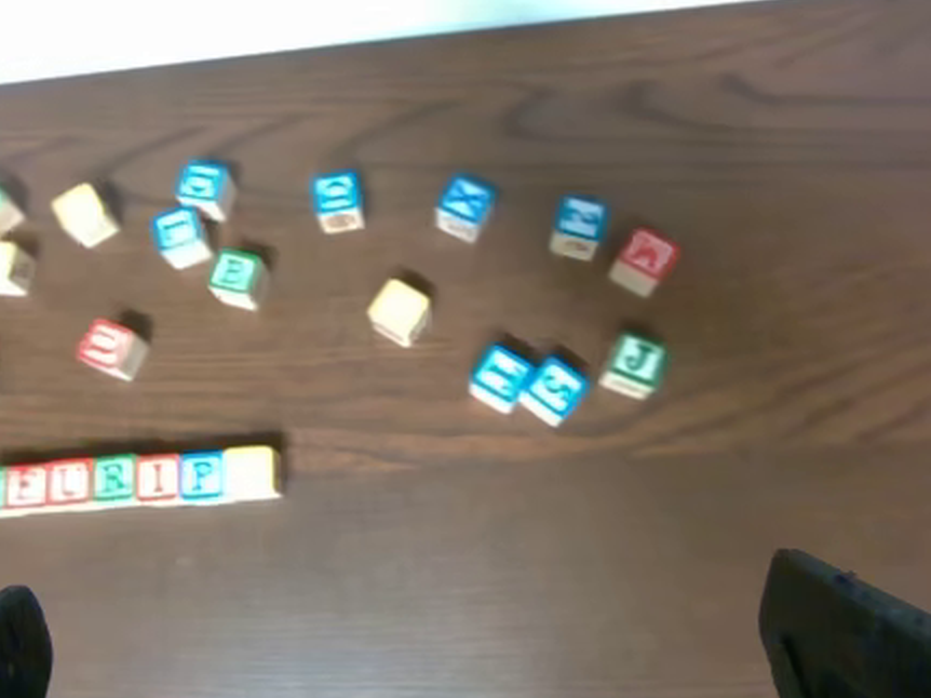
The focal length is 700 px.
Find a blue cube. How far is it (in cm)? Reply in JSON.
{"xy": [504, 372], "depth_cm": 45.1}
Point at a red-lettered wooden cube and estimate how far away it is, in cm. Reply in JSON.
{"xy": [115, 351], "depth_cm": 48.4}
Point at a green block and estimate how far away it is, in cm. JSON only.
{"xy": [115, 470], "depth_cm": 46.0}
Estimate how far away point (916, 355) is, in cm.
45.7
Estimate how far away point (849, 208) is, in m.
0.491
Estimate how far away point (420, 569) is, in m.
0.452
